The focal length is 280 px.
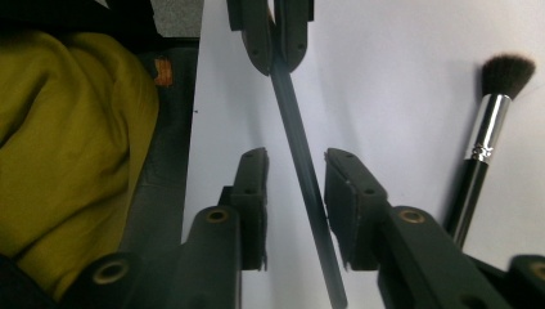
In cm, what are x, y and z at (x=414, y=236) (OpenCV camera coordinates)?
(3.2, 1.8, 6.2)

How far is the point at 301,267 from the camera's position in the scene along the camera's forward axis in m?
0.15

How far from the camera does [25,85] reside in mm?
229

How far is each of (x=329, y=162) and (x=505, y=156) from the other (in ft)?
0.45

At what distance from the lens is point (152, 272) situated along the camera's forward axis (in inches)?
2.41

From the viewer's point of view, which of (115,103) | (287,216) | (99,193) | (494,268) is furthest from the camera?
(115,103)

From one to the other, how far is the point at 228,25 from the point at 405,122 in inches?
5.58

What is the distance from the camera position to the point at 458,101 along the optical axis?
0.18 m

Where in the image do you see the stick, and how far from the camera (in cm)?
(302, 169), 9.5 cm

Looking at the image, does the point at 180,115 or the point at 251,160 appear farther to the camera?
the point at 180,115

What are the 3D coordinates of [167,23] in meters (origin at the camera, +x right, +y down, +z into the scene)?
(-0.438, -0.551, 1.168)

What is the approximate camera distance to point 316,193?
9.7 cm

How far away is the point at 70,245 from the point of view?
0.697 ft

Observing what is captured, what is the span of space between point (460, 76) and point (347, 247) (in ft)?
0.54

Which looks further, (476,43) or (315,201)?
(476,43)

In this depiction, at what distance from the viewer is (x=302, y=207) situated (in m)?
0.16

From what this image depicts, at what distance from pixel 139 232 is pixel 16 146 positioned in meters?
0.11

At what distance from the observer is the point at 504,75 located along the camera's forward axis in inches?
6.48
